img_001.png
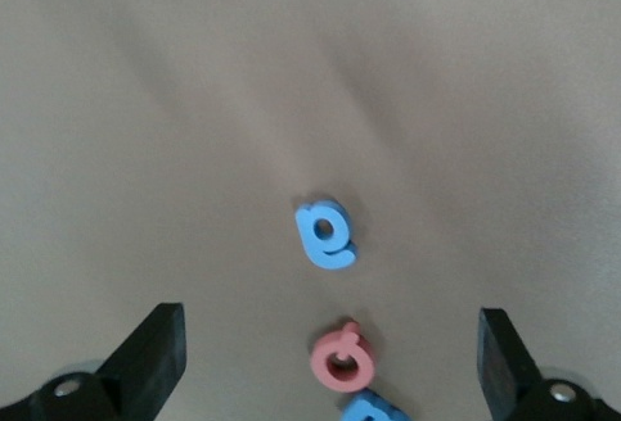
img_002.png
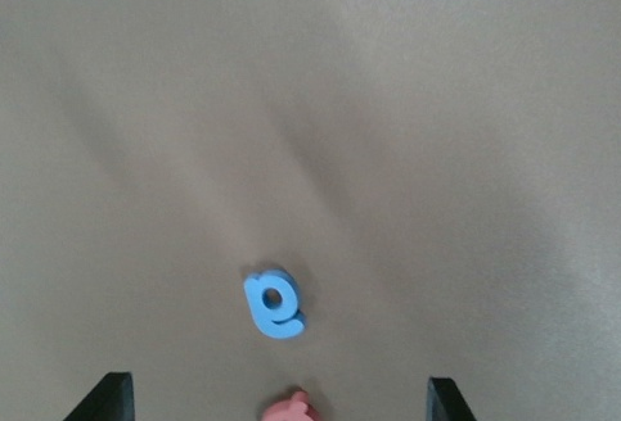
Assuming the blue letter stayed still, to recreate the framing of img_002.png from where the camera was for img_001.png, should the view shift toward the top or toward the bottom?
Toward the top.
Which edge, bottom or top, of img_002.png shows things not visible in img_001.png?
Top.
